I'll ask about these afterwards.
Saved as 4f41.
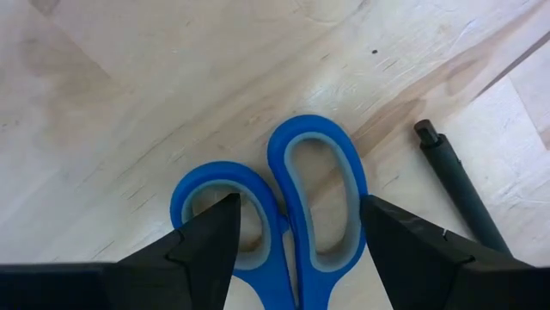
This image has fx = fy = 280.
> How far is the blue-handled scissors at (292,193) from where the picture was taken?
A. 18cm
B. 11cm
B.
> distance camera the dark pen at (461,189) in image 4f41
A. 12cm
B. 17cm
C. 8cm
A.
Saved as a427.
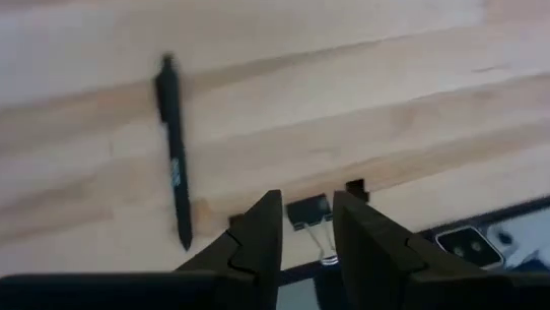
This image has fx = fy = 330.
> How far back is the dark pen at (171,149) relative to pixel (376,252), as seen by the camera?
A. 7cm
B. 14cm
B.
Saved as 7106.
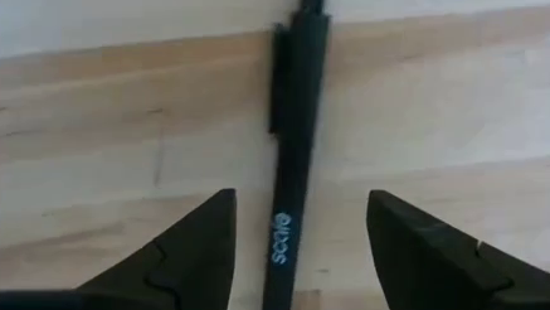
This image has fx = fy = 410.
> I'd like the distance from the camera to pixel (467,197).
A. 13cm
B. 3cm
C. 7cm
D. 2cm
A.
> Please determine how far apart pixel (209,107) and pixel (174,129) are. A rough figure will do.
1cm
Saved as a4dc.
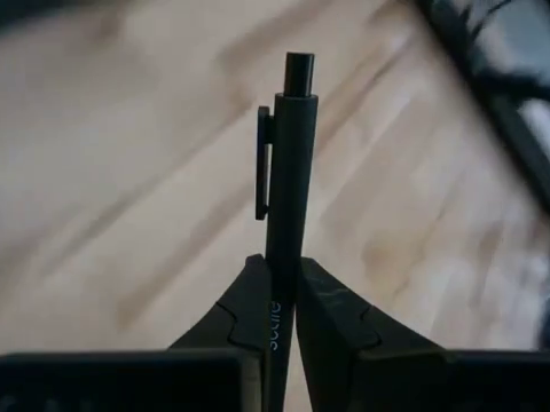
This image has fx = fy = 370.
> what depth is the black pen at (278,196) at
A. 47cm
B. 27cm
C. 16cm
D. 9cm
D.
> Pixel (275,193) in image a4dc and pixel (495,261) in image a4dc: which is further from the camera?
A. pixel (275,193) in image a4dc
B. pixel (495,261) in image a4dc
B.
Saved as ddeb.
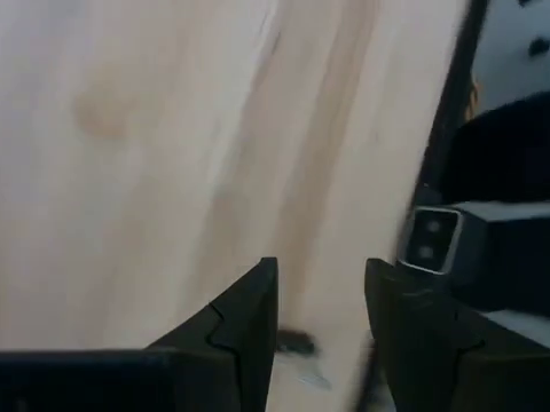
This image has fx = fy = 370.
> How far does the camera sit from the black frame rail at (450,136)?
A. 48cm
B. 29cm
B.
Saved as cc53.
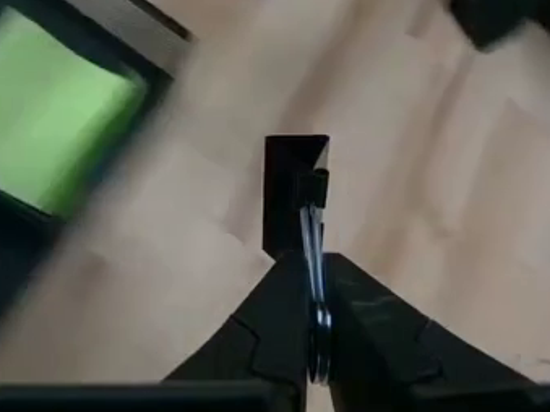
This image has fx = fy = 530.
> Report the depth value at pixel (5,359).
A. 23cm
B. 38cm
A.
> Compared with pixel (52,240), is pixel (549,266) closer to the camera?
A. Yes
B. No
B.
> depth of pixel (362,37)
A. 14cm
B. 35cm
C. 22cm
B.
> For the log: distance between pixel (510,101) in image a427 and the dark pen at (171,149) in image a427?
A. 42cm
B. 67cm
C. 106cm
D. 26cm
D.
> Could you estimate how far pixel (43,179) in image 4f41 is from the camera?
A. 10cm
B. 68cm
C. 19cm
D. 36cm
A.
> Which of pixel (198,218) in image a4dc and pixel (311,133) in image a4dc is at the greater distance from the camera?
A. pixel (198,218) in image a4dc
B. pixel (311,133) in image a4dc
A.
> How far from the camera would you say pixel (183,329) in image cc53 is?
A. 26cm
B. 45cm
A.
